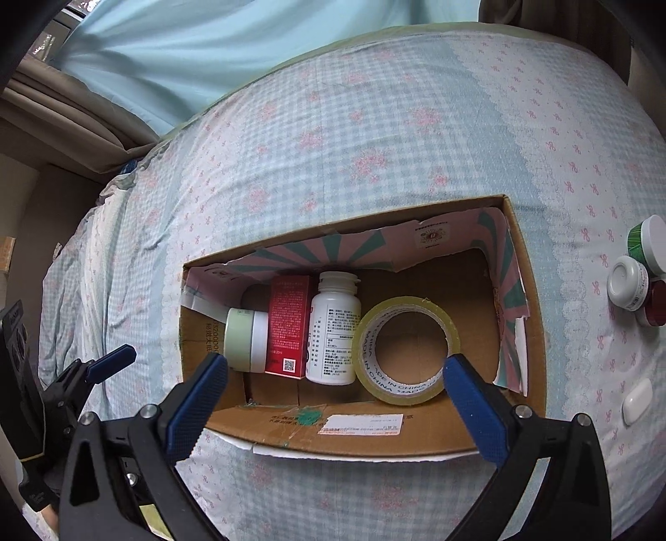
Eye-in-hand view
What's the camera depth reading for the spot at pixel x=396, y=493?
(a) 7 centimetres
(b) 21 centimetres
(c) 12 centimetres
b
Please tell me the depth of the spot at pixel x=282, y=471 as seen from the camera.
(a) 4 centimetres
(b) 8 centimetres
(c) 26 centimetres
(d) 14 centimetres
c
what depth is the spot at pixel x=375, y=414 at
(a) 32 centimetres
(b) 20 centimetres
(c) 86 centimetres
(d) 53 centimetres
b
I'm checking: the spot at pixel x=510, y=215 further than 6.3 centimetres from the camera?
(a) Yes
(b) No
a
